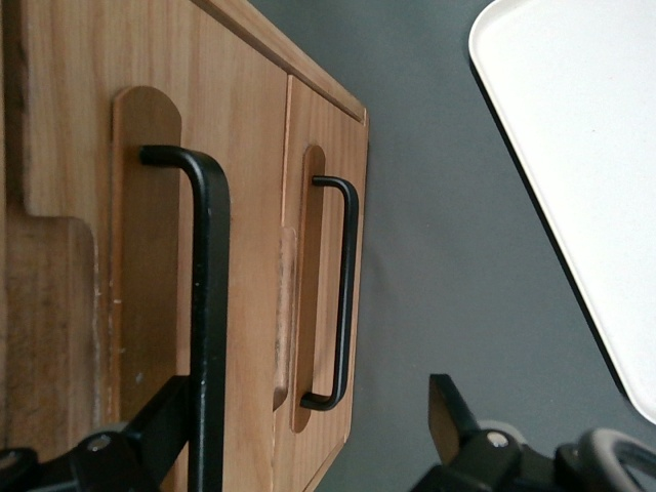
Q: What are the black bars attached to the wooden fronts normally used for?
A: Pulling them open or closed
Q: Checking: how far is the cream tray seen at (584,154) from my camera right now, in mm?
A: 329 mm.
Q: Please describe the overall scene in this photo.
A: A light wooden cabinet with two black handles mounted on brown backing strips occupies the left side of the view. A white object with a dark edge lies at the upper right against a plain grey surface. Black gripper parts are visible along the bottom edge.
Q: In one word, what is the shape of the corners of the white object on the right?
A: Rounded
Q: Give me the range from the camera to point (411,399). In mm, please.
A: 402 mm.
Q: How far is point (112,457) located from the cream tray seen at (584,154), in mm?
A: 376 mm.
